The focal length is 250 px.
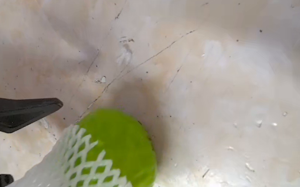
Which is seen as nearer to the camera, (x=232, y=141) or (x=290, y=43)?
(x=290, y=43)

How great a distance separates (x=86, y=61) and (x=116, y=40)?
43 millimetres

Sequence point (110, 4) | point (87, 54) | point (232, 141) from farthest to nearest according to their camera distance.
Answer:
point (87, 54)
point (110, 4)
point (232, 141)

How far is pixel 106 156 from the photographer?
0.171 metres

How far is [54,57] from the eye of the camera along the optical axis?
0.922ft

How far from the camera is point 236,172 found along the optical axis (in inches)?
7.40

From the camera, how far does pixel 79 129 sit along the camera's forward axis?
184 mm

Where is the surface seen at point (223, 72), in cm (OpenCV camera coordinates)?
(4.9, -1.3, 18.6)

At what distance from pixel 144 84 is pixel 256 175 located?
0.104 meters

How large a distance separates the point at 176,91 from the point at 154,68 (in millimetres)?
27

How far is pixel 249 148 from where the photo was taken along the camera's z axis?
18.2 cm

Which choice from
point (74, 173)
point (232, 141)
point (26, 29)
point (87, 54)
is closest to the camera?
point (74, 173)

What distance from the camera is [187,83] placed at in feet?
0.656

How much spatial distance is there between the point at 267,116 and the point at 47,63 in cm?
23.4

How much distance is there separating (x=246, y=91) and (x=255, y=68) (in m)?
0.015

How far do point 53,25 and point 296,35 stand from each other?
230 millimetres

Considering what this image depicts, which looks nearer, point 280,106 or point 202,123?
point 280,106

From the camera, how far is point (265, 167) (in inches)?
7.01

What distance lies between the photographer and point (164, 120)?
21.3cm

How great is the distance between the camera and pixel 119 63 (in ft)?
0.758

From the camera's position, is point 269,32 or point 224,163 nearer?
point 269,32

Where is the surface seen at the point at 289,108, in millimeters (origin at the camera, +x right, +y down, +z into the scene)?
(82, 9, 169)

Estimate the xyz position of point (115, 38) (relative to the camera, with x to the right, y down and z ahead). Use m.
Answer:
(-0.034, -0.048, 0.231)
